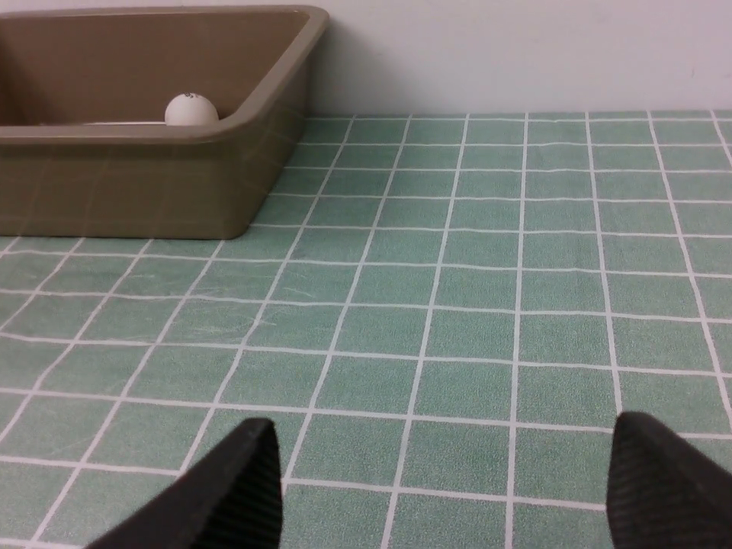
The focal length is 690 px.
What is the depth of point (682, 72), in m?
0.54
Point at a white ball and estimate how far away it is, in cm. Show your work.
Position in the image: (190, 111)
Edges: (166, 109), (215, 109)
Apparent size = 215 − 166 = 49 px
True size ≈ 3.6 cm
Depth = focal length × true size / apparent size = 690 × 3.6 / 49 = 50.7 cm
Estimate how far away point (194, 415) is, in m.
0.33
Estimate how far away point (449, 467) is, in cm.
30.0
